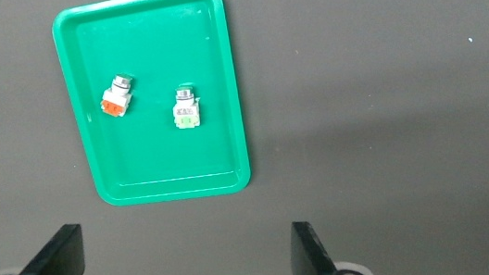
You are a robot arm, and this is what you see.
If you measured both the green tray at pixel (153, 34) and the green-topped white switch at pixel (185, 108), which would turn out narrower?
green-topped white switch
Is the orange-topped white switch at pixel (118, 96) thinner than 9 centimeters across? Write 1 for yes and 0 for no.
1
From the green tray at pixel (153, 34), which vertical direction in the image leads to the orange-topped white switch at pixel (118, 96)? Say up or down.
down
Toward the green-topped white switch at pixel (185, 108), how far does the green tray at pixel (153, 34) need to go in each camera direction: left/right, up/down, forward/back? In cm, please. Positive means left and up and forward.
[-5.1, -11.5, -0.3]
